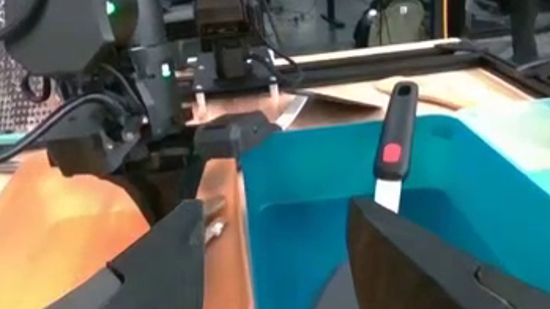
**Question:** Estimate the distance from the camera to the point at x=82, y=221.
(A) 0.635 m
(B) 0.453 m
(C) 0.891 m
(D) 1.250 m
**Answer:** B

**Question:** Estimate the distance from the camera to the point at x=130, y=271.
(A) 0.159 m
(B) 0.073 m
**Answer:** B

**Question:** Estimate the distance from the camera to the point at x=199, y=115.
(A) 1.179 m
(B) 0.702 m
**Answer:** B

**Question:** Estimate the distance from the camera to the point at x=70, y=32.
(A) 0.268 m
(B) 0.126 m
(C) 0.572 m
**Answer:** A

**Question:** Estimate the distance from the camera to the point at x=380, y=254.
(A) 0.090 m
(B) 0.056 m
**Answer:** A

